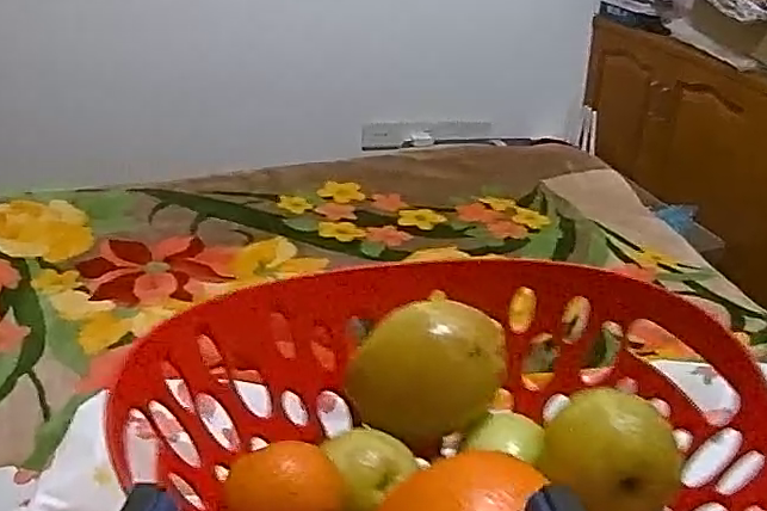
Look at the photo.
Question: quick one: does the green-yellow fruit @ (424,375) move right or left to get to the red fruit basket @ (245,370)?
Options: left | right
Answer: left

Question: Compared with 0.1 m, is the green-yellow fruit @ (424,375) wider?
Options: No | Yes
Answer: No

